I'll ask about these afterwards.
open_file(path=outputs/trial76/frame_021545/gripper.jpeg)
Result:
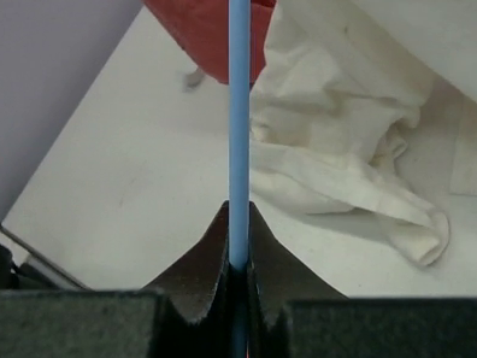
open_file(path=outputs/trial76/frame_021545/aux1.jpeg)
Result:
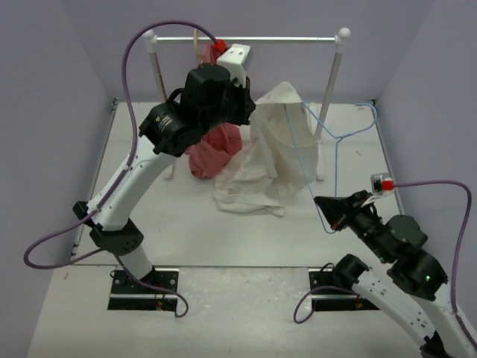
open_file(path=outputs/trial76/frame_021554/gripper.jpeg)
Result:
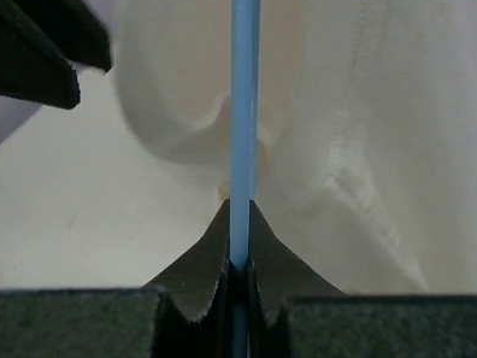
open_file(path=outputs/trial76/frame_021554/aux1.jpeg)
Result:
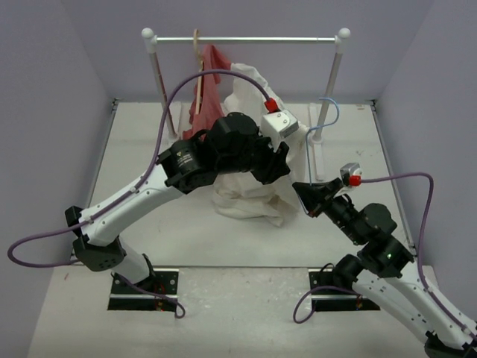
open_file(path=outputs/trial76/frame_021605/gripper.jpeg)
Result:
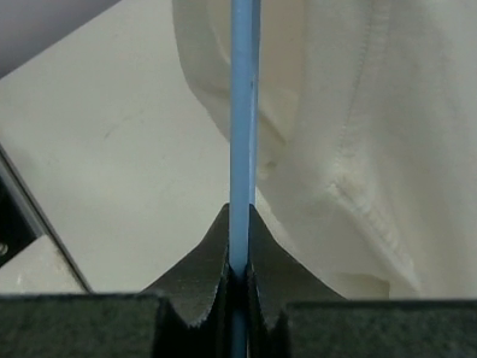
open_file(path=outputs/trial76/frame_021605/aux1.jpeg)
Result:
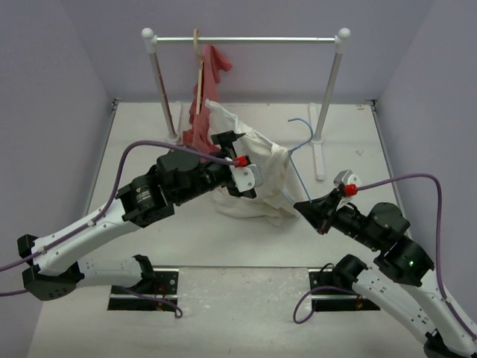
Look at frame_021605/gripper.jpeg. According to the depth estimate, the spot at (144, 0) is 78.3 centimeters from the camera.
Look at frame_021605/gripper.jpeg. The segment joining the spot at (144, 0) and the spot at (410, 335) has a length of 83.1 centimeters.
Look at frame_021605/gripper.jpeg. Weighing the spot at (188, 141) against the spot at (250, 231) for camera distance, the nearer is the spot at (250, 231).
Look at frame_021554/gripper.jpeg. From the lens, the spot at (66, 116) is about 76.0 centimeters away.
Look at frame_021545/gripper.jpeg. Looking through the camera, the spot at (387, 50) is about 35.4 centimeters away.
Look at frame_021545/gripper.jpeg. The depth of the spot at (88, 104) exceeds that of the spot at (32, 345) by 82.6 centimeters.
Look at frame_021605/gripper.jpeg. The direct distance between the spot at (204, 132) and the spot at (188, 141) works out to 2.2 centimeters.
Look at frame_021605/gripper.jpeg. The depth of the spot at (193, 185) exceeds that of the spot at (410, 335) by 49.9 centimeters.
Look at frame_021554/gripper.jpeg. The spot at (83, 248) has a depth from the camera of 57.6 centimeters.
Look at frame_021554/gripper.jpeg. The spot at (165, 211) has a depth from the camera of 57.1 centimeters.
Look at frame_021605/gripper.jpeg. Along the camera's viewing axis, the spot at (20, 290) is 49.8 centimeters out.
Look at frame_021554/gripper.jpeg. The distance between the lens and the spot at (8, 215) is 66.0 centimeters.
